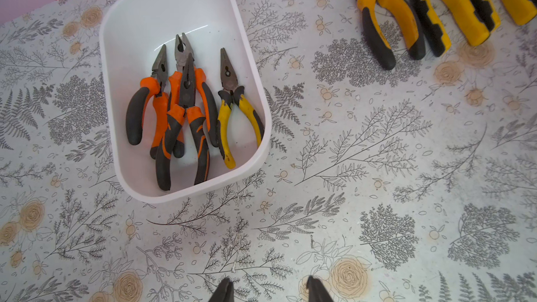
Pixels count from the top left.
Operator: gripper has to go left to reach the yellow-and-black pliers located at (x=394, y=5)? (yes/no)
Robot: No.
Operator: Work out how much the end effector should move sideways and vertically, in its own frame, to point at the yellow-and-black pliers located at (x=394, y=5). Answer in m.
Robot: Right 0.140 meters; up 0.148 meters.
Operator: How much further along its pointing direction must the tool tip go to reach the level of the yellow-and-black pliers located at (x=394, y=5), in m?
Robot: 0.232 meters.
